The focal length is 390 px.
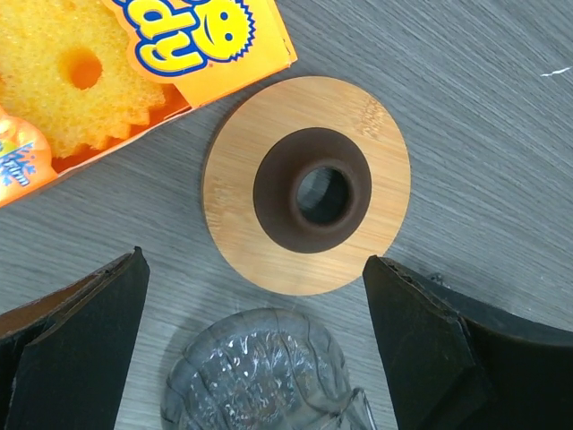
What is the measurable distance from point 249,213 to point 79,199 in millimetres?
85

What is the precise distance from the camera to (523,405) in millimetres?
64

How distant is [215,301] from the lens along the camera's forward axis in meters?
0.219

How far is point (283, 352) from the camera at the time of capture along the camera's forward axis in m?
0.192

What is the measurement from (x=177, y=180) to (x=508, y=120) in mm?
214

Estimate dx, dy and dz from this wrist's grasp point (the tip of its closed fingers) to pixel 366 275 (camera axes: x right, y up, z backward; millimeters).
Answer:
(42, -5, -2)

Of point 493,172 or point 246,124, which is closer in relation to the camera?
point 246,124

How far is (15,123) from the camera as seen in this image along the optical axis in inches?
5.24

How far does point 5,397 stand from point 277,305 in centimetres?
17.7

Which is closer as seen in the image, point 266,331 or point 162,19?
point 162,19

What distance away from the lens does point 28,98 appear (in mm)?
135

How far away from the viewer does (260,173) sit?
0.199 meters

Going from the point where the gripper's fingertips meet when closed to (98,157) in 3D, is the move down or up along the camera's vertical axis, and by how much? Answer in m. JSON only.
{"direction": "up", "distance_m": 0.041}

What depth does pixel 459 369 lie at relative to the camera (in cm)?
8.2

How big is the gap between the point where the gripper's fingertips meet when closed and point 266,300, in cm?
8.7

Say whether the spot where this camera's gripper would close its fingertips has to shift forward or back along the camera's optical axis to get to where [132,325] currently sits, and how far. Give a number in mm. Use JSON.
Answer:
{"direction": "back", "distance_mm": 21}

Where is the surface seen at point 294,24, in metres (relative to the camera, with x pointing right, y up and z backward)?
(0.004, 0.099, -0.201)

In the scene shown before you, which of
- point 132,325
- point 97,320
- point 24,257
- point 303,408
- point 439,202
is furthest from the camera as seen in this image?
point 439,202

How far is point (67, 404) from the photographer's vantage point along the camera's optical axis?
0.084 metres

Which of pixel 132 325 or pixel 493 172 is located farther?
pixel 493 172

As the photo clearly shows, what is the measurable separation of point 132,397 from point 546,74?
1.072 ft

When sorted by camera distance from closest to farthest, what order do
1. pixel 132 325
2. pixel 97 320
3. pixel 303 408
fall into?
pixel 97 320 < pixel 132 325 < pixel 303 408

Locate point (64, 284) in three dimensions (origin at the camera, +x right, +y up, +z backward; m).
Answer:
(-0.114, -0.035, -0.190)

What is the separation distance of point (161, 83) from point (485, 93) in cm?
20.1

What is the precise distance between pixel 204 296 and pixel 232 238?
0.040m

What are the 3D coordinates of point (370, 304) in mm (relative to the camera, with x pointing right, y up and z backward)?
(31, -33, -146)

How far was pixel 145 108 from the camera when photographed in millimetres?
150
